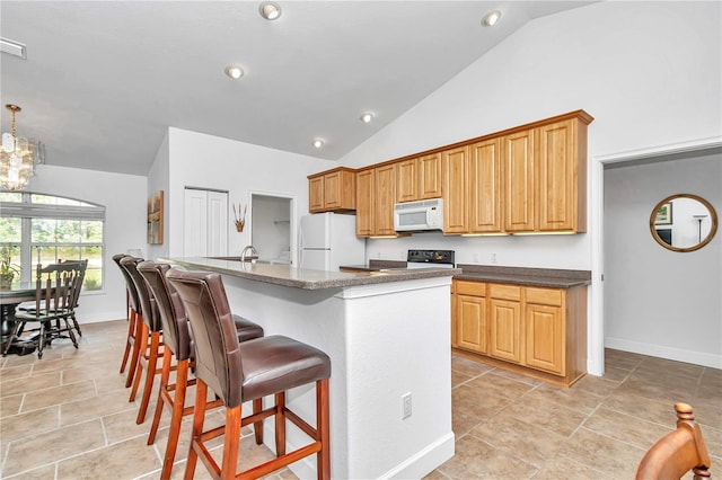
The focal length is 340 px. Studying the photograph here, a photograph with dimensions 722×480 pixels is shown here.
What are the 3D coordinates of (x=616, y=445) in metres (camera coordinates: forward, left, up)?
(2.08, -1.58, -1.27)

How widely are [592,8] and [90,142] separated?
6263 millimetres

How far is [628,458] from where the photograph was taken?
1.96 m

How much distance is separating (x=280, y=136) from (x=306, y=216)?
1303 millimetres

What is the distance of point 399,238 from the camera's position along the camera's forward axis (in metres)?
5.19

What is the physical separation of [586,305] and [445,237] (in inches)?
70.3

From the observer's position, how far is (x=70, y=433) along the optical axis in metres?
2.24

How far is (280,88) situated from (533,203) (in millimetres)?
3118

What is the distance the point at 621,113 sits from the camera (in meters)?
3.21

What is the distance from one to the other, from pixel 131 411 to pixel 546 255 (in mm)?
4065

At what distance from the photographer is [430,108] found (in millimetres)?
4742

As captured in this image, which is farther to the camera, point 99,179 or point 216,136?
point 99,179

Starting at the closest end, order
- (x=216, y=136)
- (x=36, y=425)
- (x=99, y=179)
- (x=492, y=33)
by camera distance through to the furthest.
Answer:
(x=36, y=425)
(x=492, y=33)
(x=216, y=136)
(x=99, y=179)

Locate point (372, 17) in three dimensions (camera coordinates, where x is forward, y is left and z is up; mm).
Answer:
(3205, -113, 2124)

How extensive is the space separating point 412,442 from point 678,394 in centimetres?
258

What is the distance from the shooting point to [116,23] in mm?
2824

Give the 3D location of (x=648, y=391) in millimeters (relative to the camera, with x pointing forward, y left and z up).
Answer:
(2854, -2437, -1288)

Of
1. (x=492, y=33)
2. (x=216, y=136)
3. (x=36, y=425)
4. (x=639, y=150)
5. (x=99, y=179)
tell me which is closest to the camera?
(x=36, y=425)

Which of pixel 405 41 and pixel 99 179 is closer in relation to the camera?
pixel 405 41

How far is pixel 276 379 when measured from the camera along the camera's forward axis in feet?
4.45

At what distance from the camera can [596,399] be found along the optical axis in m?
2.73

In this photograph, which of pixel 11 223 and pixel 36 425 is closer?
pixel 36 425

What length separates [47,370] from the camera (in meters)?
3.43
